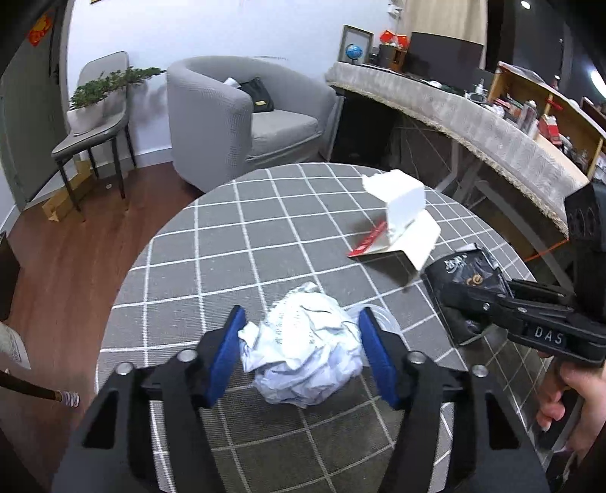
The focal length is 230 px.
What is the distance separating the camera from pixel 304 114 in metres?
1.055

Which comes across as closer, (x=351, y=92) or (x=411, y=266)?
(x=411, y=266)

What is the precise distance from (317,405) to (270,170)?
0.241m

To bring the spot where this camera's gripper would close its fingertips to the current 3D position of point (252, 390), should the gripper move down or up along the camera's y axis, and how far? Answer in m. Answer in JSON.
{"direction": "down", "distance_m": 0.041}

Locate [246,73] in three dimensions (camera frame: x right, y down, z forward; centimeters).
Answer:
(-30.4, -98.4, 98.1)

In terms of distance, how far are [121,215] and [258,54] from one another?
1188 millimetres

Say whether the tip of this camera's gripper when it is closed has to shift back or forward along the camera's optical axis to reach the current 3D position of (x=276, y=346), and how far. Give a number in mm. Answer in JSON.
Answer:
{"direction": "back", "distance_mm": 34}

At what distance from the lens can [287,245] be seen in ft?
0.612

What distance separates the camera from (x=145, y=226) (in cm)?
86.6

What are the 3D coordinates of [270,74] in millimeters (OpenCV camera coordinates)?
(-172, -977, 1004)

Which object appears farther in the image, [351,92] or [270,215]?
[351,92]

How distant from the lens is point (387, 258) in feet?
0.637

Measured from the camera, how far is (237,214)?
0.666ft

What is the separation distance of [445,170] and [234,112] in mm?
1186

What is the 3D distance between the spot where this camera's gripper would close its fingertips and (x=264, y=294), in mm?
34

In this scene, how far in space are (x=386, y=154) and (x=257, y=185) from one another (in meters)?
1.636

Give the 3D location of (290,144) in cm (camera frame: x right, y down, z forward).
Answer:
(-4.6, -45.6, 92.0)

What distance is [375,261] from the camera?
0.190 m

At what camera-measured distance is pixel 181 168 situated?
0.921 metres

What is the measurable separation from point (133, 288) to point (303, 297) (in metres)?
0.123

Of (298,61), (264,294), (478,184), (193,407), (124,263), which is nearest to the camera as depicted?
(193,407)

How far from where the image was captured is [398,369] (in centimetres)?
7.0

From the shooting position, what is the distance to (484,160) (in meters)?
0.592

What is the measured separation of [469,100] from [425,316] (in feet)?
2.952

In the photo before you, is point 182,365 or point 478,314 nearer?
point 182,365

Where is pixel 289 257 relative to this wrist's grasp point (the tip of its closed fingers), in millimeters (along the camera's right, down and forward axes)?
(-9, -30, 48)

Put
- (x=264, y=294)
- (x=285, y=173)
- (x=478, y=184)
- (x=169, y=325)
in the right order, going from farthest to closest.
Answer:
1. (x=478, y=184)
2. (x=285, y=173)
3. (x=264, y=294)
4. (x=169, y=325)
